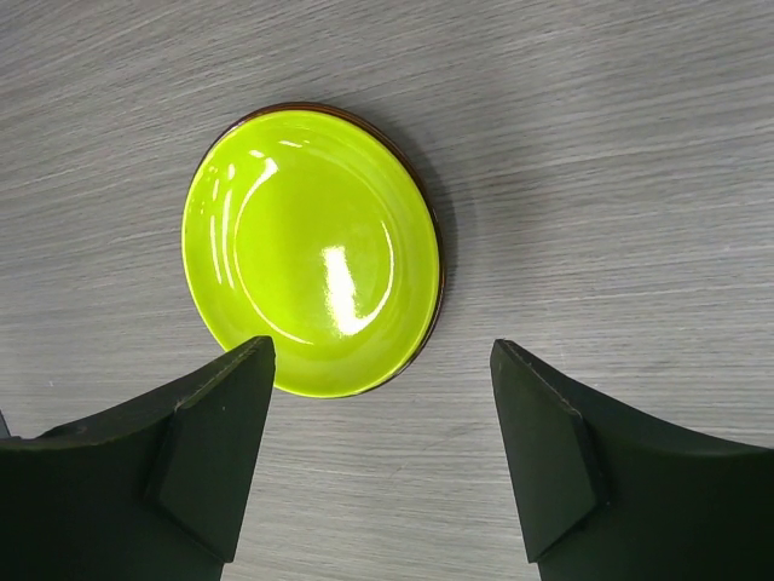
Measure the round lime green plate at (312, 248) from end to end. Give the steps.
Physical size ≈ 15.3 cm
Opposite edges: (312, 104), (312, 396)
Size in the image = 396 - 104 = 292 px
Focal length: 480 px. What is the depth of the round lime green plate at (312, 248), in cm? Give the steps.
Depth = focal length * physical size / size in the image = 480 * 15.3 / 292 = 25.2 cm
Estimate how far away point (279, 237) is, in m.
0.262
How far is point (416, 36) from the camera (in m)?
0.224
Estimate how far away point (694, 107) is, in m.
0.193
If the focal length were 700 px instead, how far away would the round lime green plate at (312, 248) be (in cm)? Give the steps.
Depth = focal length * physical size / size in the image = 700 * 15.3 / 292 = 36.7 cm
